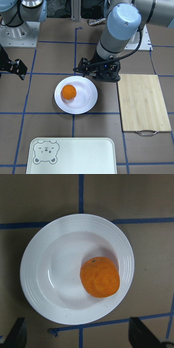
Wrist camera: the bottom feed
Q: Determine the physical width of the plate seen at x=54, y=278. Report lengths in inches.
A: Roughly 9.3 inches
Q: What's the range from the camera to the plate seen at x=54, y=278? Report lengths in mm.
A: Roughly 358 millimetres
